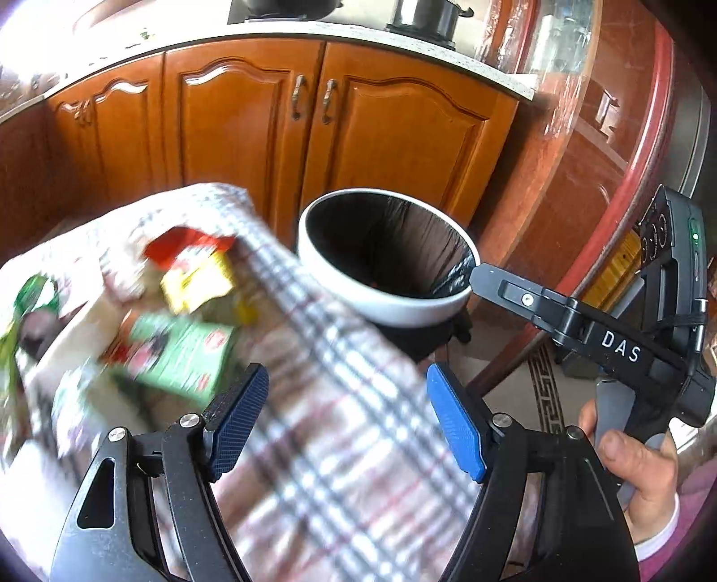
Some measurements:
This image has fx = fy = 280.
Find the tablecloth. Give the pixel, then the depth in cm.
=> <341, 403>, 17.0 cm
